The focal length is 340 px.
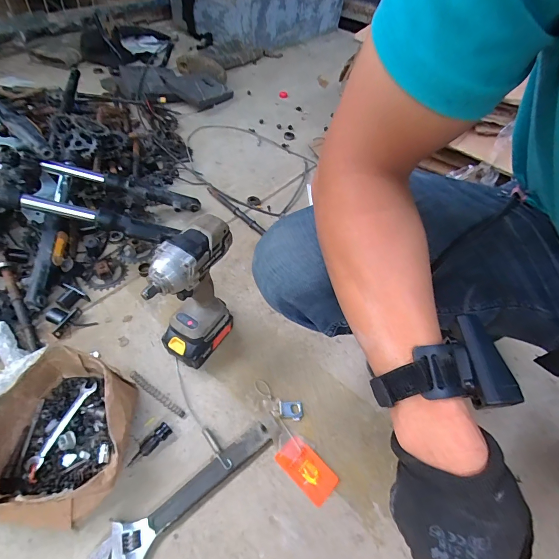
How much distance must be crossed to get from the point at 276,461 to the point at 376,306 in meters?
0.374

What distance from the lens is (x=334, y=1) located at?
1.739 m

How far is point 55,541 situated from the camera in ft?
1.413

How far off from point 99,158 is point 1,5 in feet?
3.302

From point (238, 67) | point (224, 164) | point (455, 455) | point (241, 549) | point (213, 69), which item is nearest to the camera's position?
point (455, 455)

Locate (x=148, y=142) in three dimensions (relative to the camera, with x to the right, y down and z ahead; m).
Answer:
(-0.378, -0.397, 0.959)

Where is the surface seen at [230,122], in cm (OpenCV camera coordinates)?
(-16.6, -53.6, 113.5)

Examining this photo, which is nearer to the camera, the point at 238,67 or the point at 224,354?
the point at 224,354

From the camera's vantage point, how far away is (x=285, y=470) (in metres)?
0.507

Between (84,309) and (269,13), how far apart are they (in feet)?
4.995

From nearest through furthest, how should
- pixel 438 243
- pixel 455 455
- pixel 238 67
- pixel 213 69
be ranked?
pixel 455 455 < pixel 438 243 < pixel 213 69 < pixel 238 67

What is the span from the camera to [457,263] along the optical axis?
35.1cm

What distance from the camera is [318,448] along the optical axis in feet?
1.729

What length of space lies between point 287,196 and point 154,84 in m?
0.651

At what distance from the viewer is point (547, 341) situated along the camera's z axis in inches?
15.62

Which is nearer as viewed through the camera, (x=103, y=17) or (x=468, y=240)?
(x=468, y=240)

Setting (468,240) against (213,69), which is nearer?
(468,240)

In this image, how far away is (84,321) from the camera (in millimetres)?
628

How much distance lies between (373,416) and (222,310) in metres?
0.309

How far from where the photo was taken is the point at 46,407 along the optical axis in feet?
1.709

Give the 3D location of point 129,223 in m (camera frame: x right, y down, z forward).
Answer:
(-0.298, -0.111, 0.661)

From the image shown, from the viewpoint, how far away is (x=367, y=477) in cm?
51.2

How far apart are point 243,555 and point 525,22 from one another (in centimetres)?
58.7
